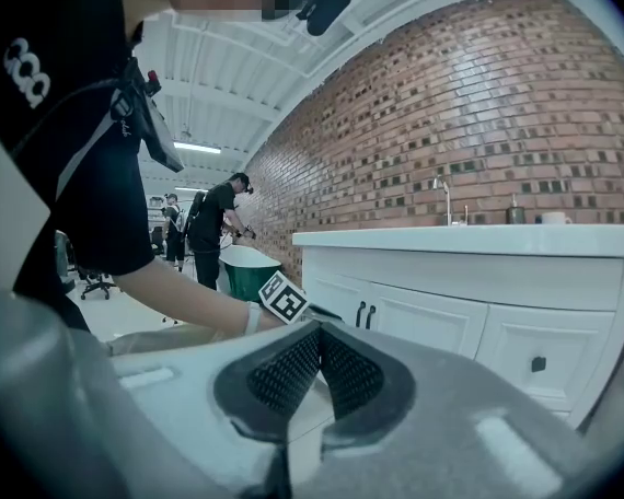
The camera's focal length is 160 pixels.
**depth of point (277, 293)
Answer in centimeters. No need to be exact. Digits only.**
31

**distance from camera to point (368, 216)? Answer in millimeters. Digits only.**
978

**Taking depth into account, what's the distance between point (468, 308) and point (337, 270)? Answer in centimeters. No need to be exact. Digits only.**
38

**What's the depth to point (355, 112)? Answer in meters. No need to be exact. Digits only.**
1.00

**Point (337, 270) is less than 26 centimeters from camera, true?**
no

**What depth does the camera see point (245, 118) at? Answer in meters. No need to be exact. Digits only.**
2.37

